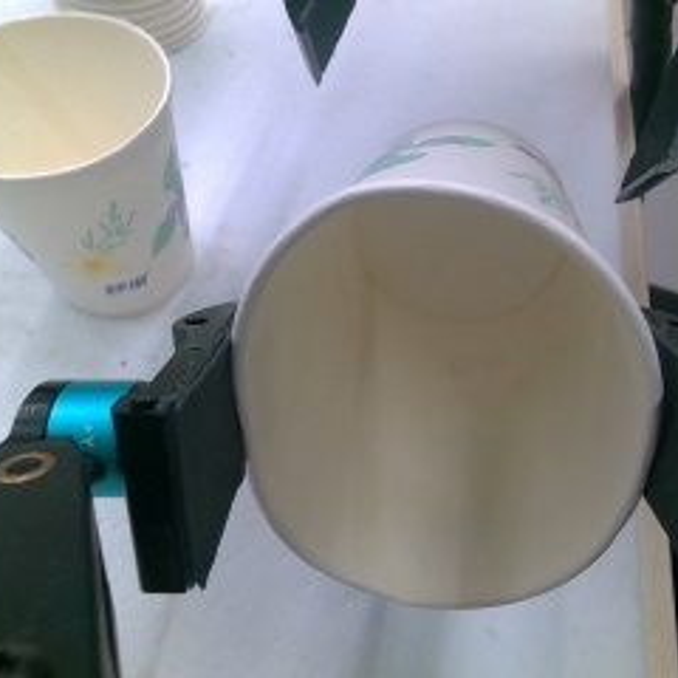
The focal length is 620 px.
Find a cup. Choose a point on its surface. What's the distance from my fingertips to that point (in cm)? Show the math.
Where the fingertips would meet: at (428, 379), depth ≈ 11.4 cm
Cup: at (40, 105), depth ≈ 20.5 cm
Ahead = object depth − fingertip depth = 20.5 − 11.4 = 9.1 cm
Right of the fingertips ≈ -12.2 cm
Down from the fingertips ≈ -8.6 cm
Distance = √(ahead² + right² + down²) = √(9.1² + (-12.2)² + (-8.6)²) = 17.5 cm
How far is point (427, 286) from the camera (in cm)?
15.8
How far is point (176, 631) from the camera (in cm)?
17.7
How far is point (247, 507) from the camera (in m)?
0.196
